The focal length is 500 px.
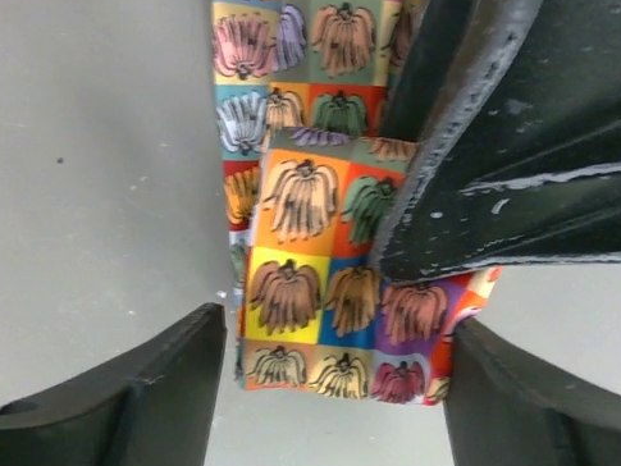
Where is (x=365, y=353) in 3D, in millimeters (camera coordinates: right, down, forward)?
(14, 32, 130)

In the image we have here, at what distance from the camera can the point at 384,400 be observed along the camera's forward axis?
13.2cm

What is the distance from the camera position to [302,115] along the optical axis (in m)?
0.151

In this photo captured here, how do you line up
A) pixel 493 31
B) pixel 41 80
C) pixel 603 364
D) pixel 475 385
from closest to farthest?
pixel 493 31
pixel 475 385
pixel 41 80
pixel 603 364

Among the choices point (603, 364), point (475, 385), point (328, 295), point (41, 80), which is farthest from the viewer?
point (603, 364)

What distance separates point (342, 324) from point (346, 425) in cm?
7.5

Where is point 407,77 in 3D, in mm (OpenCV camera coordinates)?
(25, -39, 127)

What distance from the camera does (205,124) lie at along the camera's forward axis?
159 mm

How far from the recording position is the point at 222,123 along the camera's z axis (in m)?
0.157

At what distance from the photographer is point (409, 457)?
0.616ft

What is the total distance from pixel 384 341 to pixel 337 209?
1.46 inches

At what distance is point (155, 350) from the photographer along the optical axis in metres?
0.106

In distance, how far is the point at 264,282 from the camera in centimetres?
12.2

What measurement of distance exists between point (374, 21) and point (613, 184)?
7.9cm

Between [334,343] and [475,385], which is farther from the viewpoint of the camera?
[334,343]

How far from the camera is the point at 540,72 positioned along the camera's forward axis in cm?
7.9

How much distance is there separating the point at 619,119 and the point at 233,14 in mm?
106

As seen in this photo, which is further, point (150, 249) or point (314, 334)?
point (150, 249)

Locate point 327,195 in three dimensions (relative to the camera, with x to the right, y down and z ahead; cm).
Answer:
(0.4, -0.9, 11.9)

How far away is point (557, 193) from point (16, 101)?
0.509 ft

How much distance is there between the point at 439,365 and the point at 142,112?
0.380ft

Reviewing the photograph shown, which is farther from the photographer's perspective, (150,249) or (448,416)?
(150,249)

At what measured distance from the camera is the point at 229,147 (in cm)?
15.9
